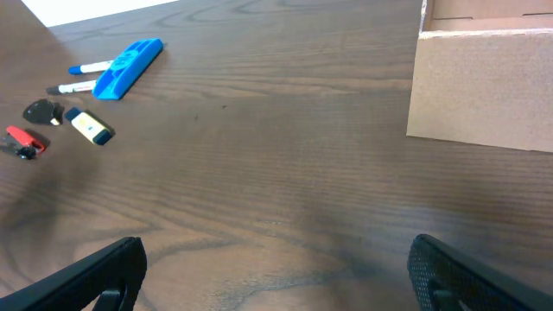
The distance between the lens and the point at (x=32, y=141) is 39.7 cm.
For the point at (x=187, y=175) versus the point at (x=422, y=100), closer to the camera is the point at (x=422, y=100).
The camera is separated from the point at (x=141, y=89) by 44.0 cm.
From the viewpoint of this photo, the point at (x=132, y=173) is 32.7 cm away.
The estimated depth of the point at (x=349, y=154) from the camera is 25.8 cm.
